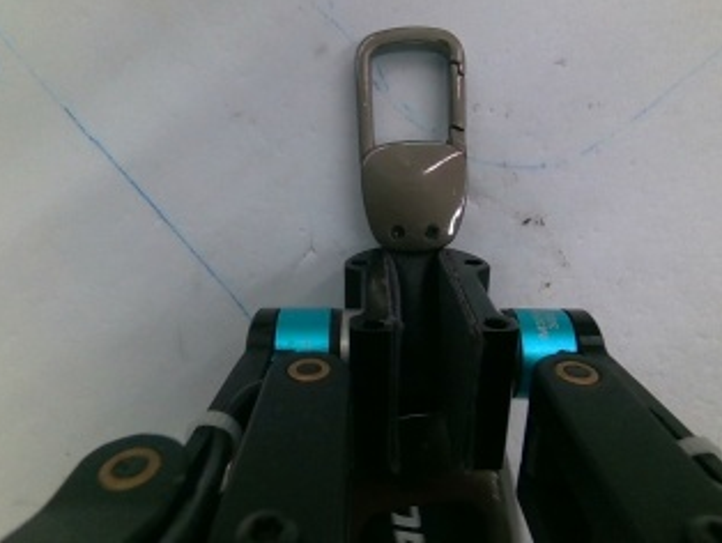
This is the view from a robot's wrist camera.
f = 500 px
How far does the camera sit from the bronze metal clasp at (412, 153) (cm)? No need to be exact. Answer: 8 cm.
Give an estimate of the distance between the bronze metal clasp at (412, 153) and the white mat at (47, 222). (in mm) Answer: 76 mm.
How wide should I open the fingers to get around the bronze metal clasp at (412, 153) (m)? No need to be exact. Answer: 0.02 m.
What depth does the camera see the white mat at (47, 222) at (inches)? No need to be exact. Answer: 4 in.
